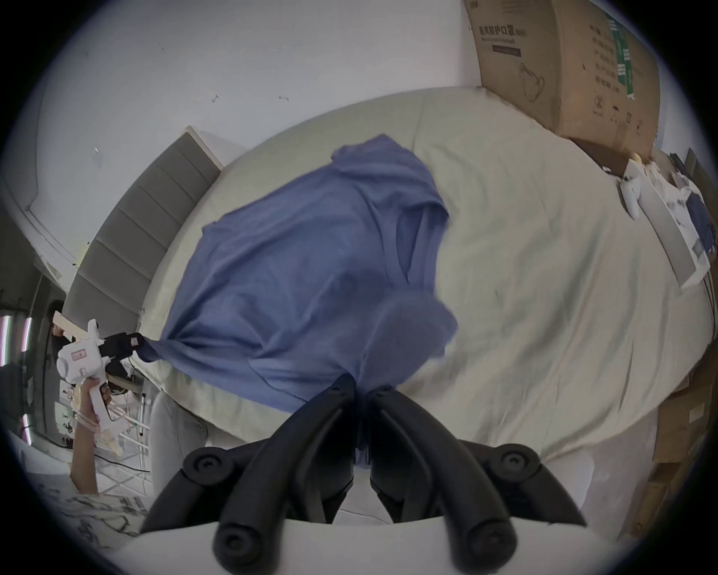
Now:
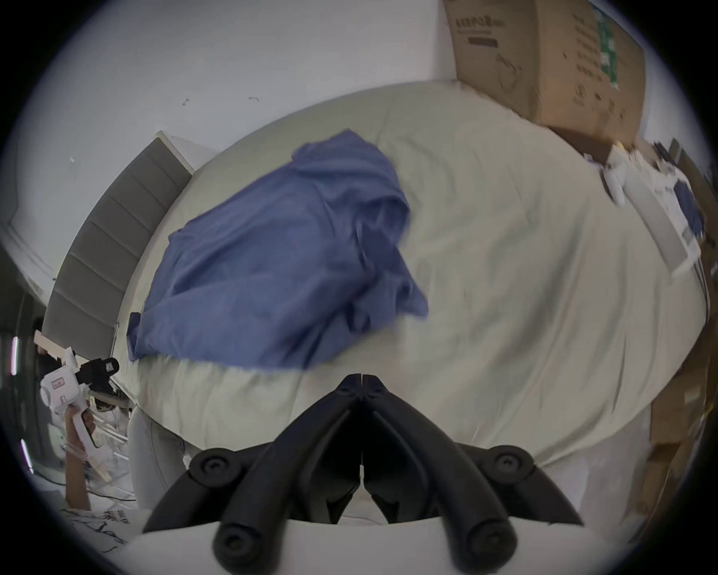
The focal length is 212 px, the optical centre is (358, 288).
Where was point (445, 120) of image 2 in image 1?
[475, 128]
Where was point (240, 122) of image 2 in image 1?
[270, 121]
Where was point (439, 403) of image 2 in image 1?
[472, 389]
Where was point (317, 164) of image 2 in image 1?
[358, 168]
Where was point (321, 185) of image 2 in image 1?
[363, 188]
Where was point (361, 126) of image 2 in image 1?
[395, 131]
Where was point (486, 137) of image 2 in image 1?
[515, 147]
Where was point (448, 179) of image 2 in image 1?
[481, 188]
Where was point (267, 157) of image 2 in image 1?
[302, 157]
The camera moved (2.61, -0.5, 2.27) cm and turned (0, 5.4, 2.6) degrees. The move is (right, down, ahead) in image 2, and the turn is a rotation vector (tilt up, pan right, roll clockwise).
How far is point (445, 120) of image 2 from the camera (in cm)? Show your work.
Match in image 1: (475, 128)
Lens distortion: too large to triangulate
Depth ≈ 34.7 cm
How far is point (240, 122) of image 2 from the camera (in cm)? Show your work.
Match in image 1: (270, 121)
Lens distortion: too large to triangulate
Depth ≈ 74.1 cm
